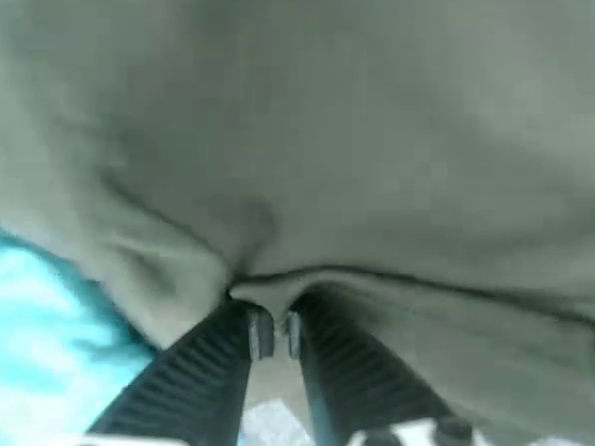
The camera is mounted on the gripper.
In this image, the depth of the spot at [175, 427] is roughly 8 cm.
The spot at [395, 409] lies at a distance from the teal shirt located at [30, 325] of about 9 cm.
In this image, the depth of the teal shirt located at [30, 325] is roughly 11 cm.
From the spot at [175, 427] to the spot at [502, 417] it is 11 cm.
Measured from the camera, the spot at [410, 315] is 14 cm away.
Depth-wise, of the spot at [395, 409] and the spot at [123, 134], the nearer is the spot at [395, 409].
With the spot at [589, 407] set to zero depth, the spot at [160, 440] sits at -7 cm.
